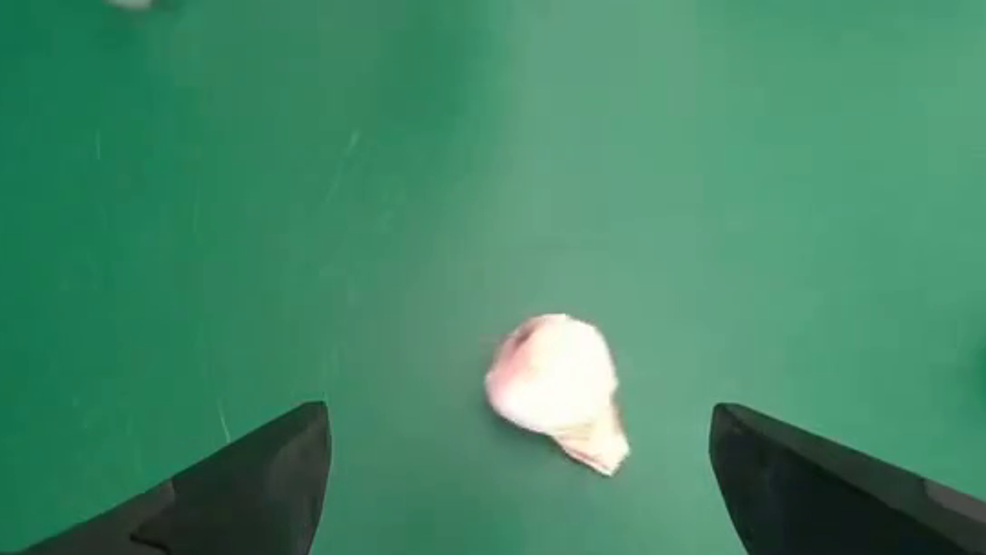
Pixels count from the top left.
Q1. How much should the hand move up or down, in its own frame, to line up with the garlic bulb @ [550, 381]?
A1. 1.1 inches down.

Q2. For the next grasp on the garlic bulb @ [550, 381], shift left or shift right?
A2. right

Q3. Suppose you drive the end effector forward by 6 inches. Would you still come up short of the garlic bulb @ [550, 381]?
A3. No.

